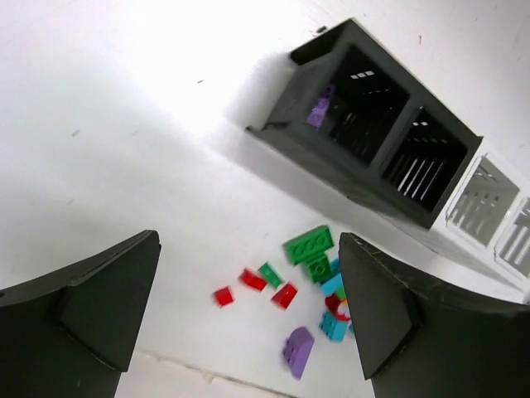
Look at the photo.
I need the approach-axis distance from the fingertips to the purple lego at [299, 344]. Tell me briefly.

About 1.9 inches.

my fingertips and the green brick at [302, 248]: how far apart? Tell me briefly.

About 11.5 inches.

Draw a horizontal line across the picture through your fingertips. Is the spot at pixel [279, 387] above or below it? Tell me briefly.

In the picture, the spot at pixel [279, 387] is below the fingertips.

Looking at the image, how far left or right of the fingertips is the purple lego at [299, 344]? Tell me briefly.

Around 2.4 inches to the right.

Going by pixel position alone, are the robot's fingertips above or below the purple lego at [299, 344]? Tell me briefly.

In the photo, the robot's fingertips are above the purple lego at [299, 344].

